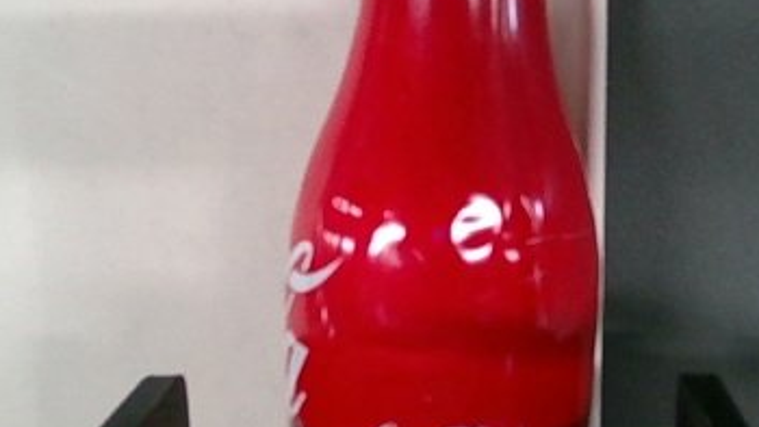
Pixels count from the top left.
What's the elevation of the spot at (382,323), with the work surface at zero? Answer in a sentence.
It's 4.9 cm up.
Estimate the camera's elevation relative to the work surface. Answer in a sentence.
It's 16.8 cm up.
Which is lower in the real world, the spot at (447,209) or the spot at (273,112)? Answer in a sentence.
The spot at (273,112) is lower.
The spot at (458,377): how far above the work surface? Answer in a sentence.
It's 4.8 cm up.
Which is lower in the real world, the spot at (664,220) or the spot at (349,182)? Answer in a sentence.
It's the spot at (664,220).
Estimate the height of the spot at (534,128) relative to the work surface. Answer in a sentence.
It's 3.4 cm up.
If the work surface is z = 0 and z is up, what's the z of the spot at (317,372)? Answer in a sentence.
Its height is 4.6 cm.
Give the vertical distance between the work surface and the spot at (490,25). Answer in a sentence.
Its height is 3.6 cm.
